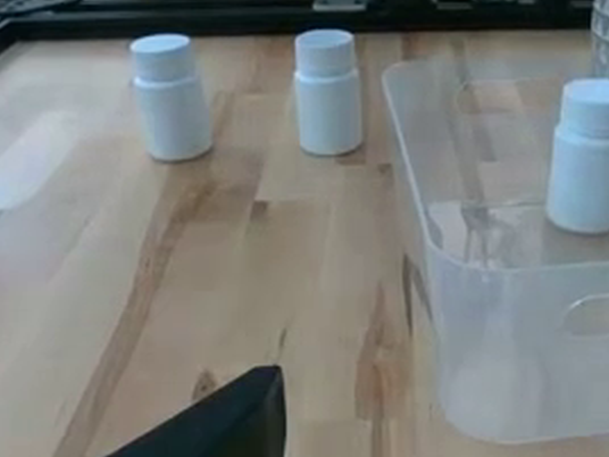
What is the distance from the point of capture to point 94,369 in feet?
1.11

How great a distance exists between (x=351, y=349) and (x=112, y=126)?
33.0 cm

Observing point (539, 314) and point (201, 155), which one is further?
point (201, 155)

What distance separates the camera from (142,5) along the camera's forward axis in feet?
2.72

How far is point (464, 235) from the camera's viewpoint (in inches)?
17.04

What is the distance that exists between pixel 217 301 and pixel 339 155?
178mm

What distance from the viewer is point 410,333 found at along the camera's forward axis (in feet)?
1.12

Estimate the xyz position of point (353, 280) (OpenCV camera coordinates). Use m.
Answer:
(0.026, 0.027, 0.381)

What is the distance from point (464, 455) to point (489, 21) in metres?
0.59

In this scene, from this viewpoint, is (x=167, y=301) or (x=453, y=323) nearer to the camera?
(x=453, y=323)

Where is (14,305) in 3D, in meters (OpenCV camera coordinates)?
(-0.142, 0.039, 0.390)

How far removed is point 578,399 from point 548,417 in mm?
14

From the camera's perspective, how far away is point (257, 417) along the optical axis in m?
0.09

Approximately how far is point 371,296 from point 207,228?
122mm

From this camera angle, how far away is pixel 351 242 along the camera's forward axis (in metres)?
0.42

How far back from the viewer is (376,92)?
0.62 meters

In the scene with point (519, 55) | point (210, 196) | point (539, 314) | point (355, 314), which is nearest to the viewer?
point (539, 314)

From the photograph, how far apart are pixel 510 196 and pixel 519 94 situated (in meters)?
0.16

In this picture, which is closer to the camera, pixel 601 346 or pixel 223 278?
pixel 601 346

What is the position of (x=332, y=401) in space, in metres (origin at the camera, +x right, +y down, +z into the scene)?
(0.012, 0.072, 0.304)

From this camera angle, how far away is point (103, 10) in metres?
0.82

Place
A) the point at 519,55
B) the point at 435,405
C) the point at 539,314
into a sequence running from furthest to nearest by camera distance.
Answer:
the point at 519,55
the point at 435,405
the point at 539,314

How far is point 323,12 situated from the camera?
776 millimetres
